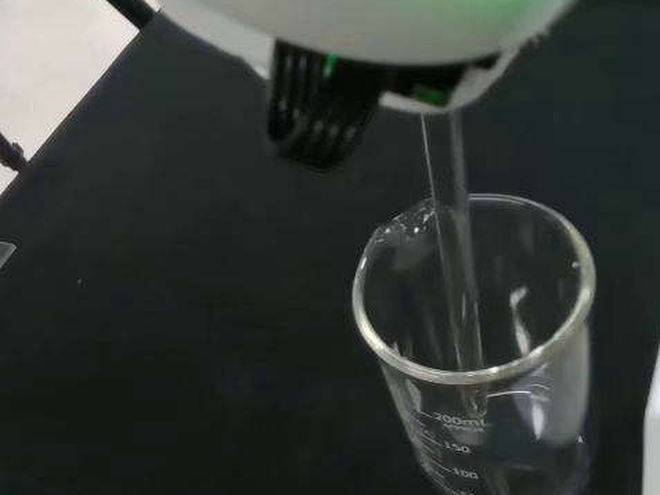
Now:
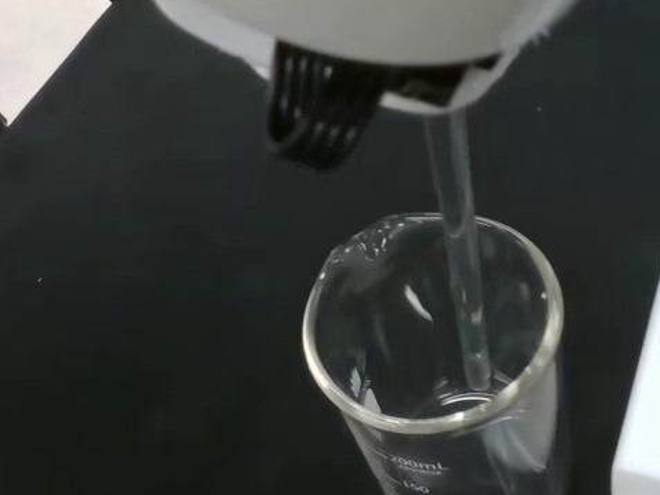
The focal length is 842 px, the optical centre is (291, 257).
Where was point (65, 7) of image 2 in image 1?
[75, 47]
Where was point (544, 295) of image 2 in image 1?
[576, 263]
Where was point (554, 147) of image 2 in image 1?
[570, 152]
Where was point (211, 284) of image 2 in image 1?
[245, 283]
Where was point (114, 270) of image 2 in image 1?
[151, 272]
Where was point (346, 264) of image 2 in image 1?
[388, 244]
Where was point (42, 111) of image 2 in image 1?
[76, 128]
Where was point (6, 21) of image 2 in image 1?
[16, 61]
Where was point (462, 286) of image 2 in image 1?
[497, 263]
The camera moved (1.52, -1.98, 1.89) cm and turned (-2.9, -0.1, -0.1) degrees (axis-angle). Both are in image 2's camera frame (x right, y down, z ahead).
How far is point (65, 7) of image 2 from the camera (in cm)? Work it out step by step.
In image 1: (75, 47)
Lens distortion: small
Corrected for the turn = (75, 47) rotated by (2.9, 0.1, 0.1) degrees = (74, 1)
Parallax in x = 74 - 65 = 9 px, too small to triangulate
Estimated depth: about 196.3 cm
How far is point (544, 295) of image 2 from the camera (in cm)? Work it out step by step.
In image 1: (576, 263)
Lens distortion: small
Corrected for the turn = (576, 263) rotated by (2.9, 0.1, 0.1) degrees = (578, 221)
Parallax in y = 221 - 295 = -74 px
Pixels from centre = 221 - 257 = -36 px
Depth = (focal length * move down - pixels from centre * move ahead) / parallax = (842 * (-1.98) - (-36) * 1.89) / (-74) = (-1667.16 - (-68.04)) / (-74) = -1599.12 / (-74) = 21.6 cm
